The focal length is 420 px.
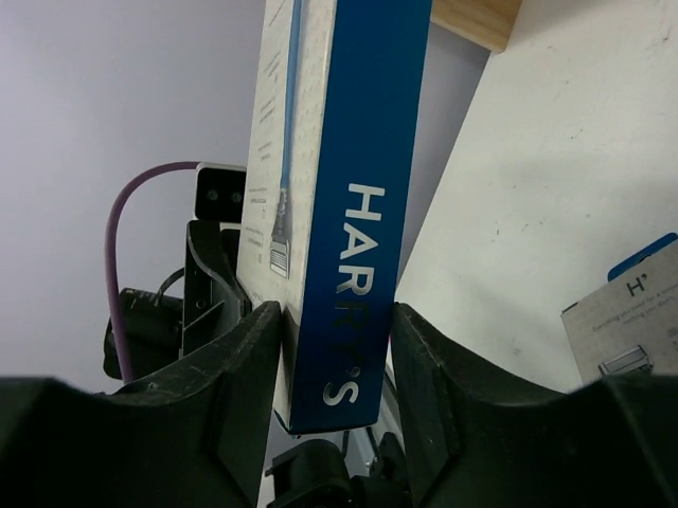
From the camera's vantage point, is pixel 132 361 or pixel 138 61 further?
pixel 138 61

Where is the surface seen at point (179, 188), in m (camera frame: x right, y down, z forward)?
(-0.222, -0.090, 0.588)

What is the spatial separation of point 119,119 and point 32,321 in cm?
32.0

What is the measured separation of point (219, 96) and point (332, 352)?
527mm

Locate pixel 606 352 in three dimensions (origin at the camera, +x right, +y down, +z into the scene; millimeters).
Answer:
(164, 61, 251)

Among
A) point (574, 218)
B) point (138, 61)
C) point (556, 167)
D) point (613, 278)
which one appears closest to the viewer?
point (613, 278)

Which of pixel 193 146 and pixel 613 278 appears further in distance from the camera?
pixel 193 146

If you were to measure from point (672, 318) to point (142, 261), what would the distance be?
0.600 m

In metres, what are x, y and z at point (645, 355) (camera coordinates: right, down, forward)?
(0.171, 0.057, 0.229)

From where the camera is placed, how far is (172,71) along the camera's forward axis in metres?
0.548

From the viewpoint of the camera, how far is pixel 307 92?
13.1 cm

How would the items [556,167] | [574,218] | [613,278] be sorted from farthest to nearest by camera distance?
[556,167] → [574,218] → [613,278]

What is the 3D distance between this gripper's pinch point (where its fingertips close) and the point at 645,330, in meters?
0.198

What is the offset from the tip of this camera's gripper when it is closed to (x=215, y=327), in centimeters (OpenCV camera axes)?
(-7.0, 2.6, 10.1)

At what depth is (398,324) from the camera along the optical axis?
0.120 meters

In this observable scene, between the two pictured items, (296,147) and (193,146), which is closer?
(296,147)

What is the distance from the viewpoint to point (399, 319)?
0.122 meters

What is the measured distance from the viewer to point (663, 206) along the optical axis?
0.280 meters

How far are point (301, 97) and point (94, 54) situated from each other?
0.528 m

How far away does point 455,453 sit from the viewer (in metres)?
0.056

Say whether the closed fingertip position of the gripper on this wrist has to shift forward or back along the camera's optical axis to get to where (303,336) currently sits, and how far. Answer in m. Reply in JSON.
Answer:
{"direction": "back", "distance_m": 0.024}

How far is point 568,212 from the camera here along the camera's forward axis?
14.15 inches

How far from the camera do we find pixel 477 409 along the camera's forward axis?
0.154 feet

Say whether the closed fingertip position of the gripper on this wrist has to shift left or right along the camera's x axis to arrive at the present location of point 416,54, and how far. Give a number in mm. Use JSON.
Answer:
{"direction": "right", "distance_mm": 26}

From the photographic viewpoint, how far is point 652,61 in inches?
12.72

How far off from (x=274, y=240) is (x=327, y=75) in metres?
0.066

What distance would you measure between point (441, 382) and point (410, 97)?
0.084 meters
